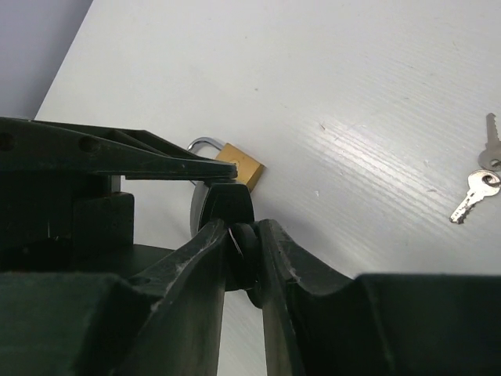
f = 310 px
1. Suppose the key near (489, 158) stays put and the brass padlock gets nudged away from it. Seen from the camera, does the brass padlock slide right or left?
left
2. Someone sees this photo reflected in a mirror. Which half, left or right, should they look at to find the key near (489, 158)?
left
